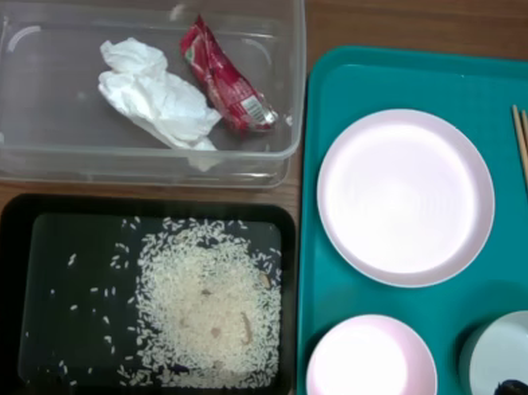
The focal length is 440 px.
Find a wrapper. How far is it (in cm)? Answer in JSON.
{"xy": [222, 74], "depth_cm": 43.9}
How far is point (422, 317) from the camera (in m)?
0.448
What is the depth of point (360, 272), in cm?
44.7
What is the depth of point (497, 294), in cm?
45.9
